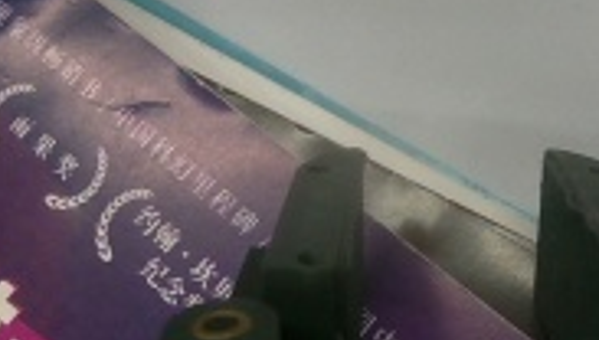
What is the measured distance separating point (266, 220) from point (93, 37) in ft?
0.18

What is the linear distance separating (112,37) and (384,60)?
0.06 metres

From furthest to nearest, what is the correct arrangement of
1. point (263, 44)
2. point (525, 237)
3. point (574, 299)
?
point (263, 44), point (525, 237), point (574, 299)

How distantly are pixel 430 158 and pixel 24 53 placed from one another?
0.09 meters

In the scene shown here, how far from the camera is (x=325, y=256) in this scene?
75mm

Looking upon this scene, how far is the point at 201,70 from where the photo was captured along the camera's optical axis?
0.14m

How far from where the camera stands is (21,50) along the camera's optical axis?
0.15 m

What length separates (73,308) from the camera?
13.2 centimetres

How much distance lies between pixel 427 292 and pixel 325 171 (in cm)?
3.2

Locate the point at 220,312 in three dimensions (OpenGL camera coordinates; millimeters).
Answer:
(-8, -14, -73)

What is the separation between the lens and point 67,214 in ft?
0.45

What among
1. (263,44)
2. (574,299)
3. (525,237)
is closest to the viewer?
(574,299)

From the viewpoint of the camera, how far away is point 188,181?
13.3 centimetres

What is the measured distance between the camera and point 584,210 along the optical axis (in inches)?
3.11

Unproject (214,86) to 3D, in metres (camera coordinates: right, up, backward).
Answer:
(-0.016, 0.016, -0.141)

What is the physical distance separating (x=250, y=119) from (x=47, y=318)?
50mm

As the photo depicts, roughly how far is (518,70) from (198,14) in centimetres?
6.7

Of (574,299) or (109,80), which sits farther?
(109,80)

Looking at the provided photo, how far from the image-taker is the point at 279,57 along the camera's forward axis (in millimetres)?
142

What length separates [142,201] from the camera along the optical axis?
134 millimetres

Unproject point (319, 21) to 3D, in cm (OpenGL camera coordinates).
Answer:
(0.4, 2.9, -14.1)

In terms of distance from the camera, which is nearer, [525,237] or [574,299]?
[574,299]
